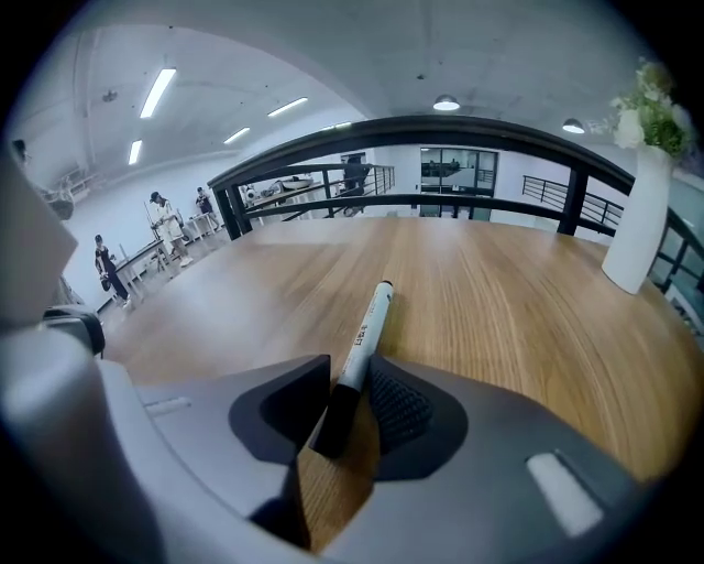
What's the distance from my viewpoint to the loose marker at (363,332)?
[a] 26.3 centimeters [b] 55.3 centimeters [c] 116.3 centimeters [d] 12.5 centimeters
[d] 12.5 centimeters
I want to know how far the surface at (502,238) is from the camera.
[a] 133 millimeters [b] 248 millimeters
[b] 248 millimeters
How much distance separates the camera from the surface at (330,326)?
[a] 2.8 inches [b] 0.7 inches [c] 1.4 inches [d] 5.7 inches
[d] 5.7 inches
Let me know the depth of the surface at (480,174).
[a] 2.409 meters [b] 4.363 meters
[b] 4.363 meters
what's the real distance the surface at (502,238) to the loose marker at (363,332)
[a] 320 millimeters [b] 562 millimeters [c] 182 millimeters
[a] 320 millimeters
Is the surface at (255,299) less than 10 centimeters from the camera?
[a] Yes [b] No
[b] No
